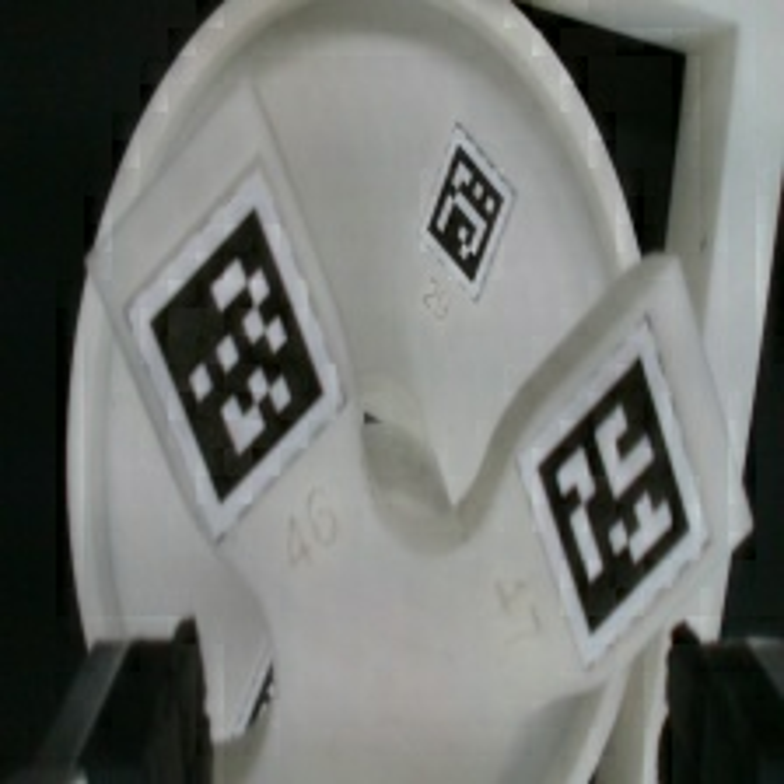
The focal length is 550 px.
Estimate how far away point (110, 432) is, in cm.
19.6
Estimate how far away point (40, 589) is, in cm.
20.3
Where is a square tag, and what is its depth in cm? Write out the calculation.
Position in the image: (610, 484)
Opposite edges: (535, 517), (690, 472)
Apparent span = sqrt((690 - 535)^2 + (517 - 472)^2) = 161 px
Physical span ≈ 2.7 cm
Distance from the camera = focal length * physical span / apparent span = 550 * 2.7 / 161 = 9.2 cm
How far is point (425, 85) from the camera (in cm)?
19.5
